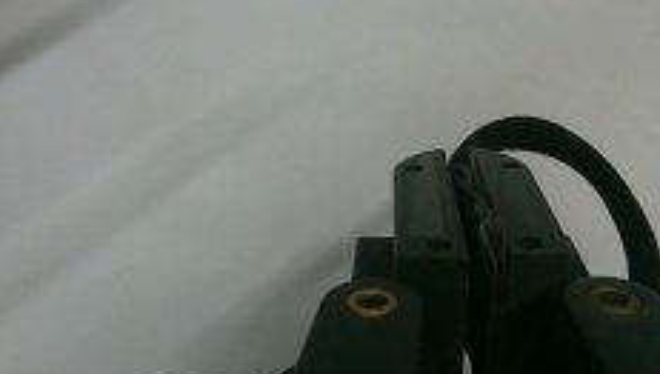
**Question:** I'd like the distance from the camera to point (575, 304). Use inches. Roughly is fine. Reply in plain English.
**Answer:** The depth is 3 in.

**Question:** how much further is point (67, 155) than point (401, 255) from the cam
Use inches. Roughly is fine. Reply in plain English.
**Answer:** Depth difference is 4 in.

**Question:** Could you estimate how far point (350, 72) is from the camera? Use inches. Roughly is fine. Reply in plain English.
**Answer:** It's 8 in away.

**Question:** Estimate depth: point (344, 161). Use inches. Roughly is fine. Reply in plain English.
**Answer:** About 7 in from the camera.

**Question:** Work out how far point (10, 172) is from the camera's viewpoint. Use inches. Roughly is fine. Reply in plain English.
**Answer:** Somewhere near 7 in.

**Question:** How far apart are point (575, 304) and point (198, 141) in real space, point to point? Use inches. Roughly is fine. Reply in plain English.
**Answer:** Somewhere around 5 in.

